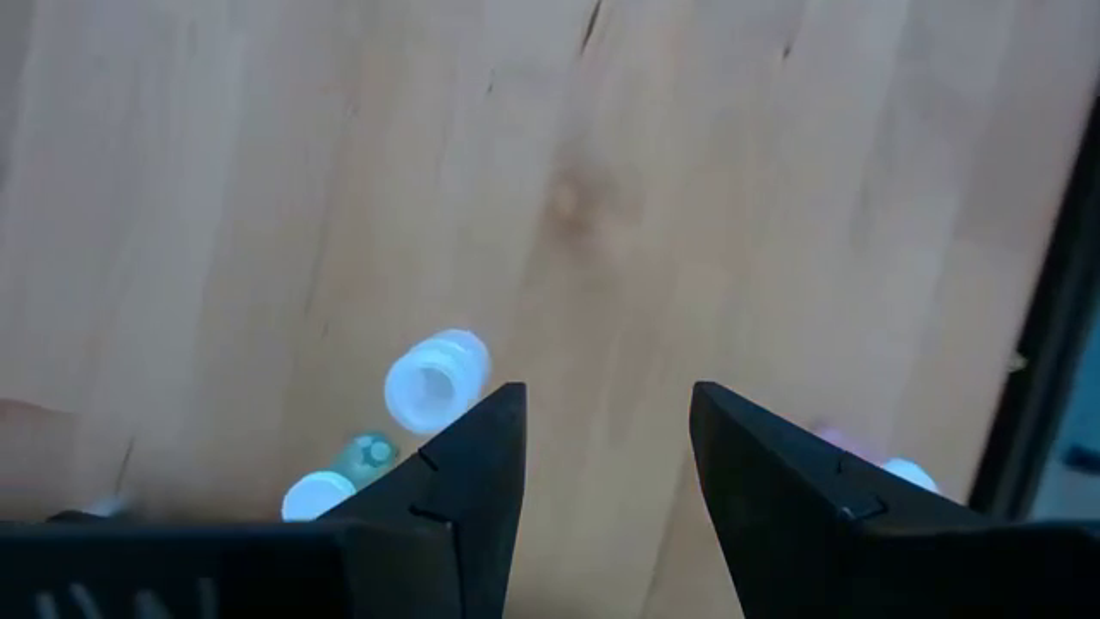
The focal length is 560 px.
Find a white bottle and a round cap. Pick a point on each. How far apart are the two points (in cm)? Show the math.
White bottle: pixel (437, 377), depth ≈ 20.0 cm
Round cap: pixel (322, 489), depth ≈ 20.3 cm
Offset across the image ≈ 6.0 cm
Depth offset = 20.3 − 20.0 = 0.3 cm
Distance = √(offset across the image² + depth offset²) = √(6.0² + 0.3²) = 6.0 cm
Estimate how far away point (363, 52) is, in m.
0.248
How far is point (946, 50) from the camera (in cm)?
25.2
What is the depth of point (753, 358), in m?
0.263
